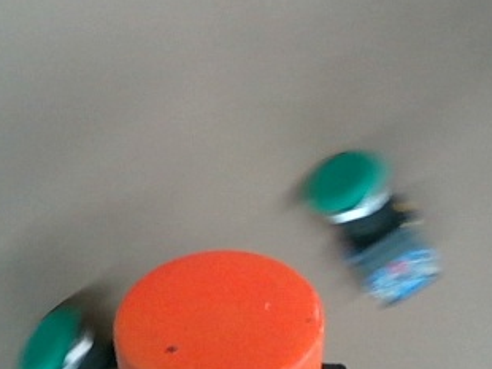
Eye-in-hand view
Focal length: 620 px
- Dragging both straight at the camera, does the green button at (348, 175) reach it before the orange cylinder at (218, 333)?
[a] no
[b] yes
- a
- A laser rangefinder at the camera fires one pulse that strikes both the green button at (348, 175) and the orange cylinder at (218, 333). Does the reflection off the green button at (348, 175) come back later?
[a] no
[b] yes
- b
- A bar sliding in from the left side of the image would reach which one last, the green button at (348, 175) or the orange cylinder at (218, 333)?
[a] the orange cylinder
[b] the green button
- b
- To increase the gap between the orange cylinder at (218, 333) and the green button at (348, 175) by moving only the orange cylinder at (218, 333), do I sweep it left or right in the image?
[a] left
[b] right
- a
